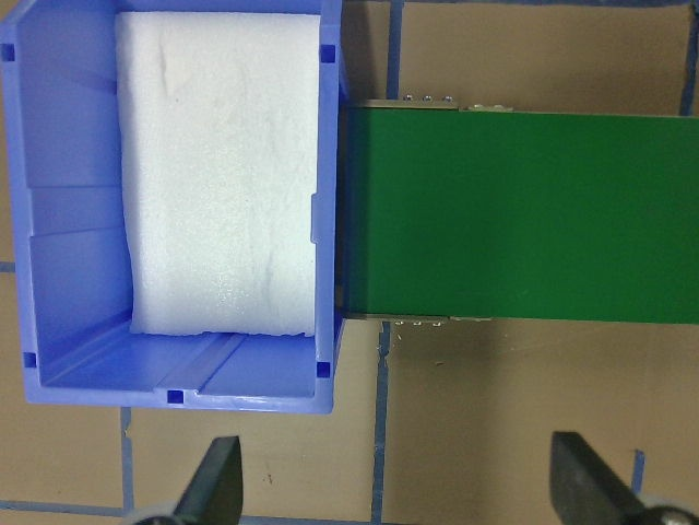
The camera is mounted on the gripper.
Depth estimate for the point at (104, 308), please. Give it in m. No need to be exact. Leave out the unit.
0.39
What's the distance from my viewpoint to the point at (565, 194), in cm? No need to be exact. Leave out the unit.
36
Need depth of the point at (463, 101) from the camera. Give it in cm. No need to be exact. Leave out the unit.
42
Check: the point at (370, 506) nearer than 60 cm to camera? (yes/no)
Yes.
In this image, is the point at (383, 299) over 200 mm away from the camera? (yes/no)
Yes.
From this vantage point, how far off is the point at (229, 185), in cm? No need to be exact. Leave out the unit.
40
